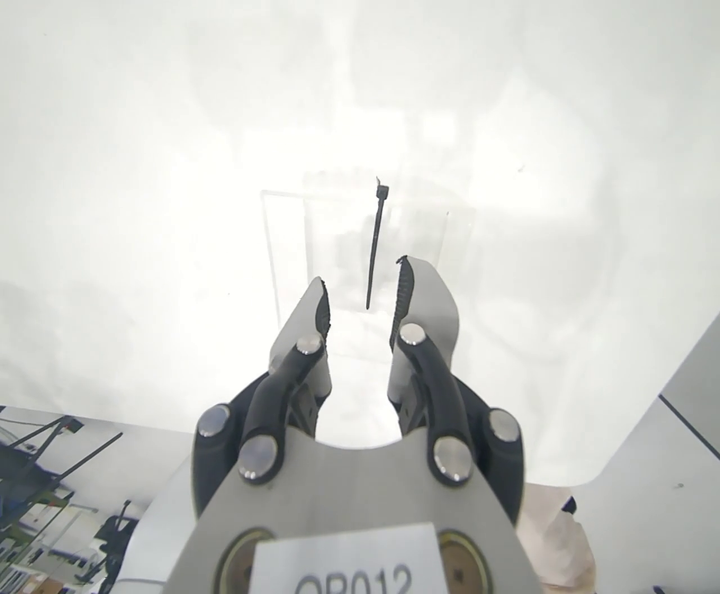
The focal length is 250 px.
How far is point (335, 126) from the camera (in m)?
0.13
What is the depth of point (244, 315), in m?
0.21
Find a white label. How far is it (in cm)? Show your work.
Location: (398, 559)
Edge pixels: (254, 558), (440, 558)
Apparent span = 440 - 254 = 186 px
True span: about 3.2 cm
Distance = focal length * true span / apparent span = 250 * 3.2 / 186 = 4.3 cm
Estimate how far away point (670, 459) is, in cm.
123.8
